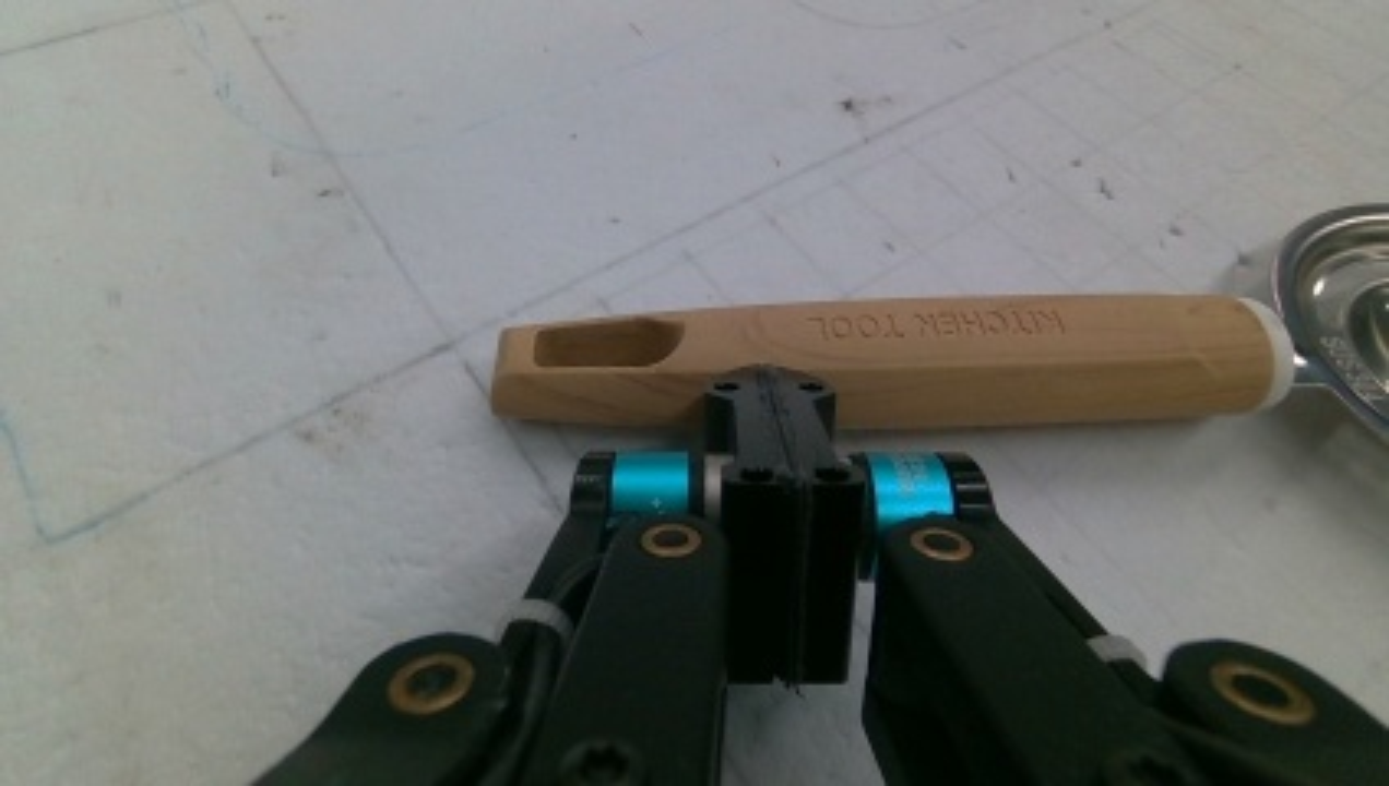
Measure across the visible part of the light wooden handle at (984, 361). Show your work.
Real span ≈ 12.8 cm
Opposite edges: (495, 372), (1291, 355)
Apparent span = √((1291 - 495)² + (372 - 355)²) = 796 px
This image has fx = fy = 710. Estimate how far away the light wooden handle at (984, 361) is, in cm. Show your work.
Distance = focal length · real span / apparent span = 710 · 12.8 / 796 = 11.4 cm
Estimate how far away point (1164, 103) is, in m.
0.173
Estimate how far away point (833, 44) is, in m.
0.178
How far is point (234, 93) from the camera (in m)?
0.155
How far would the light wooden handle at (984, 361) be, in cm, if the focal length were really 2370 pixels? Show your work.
Distance = focal length · real span / apparent span = 2370 · 12.8 / 796 = 38.1 cm
